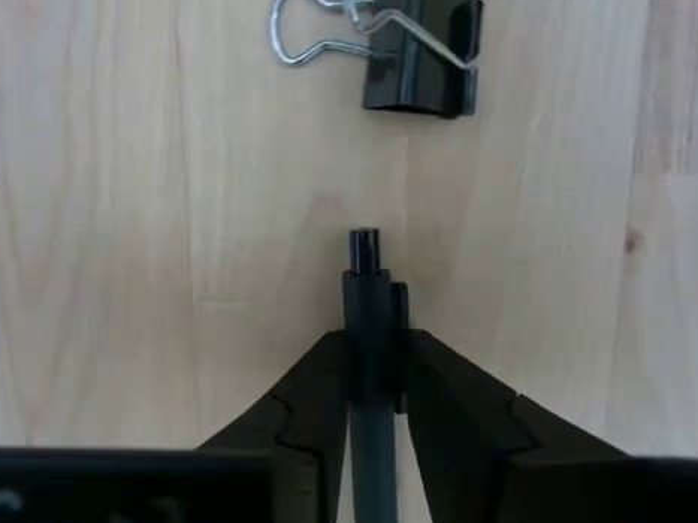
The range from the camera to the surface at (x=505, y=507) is 56 millimetres.
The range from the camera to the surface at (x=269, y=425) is 62 millimetres.
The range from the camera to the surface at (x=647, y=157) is 91 millimetres.
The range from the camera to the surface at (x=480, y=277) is 94 millimetres.
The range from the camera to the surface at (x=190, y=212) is 87 millimetres.
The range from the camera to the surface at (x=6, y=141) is 84 millimetres.
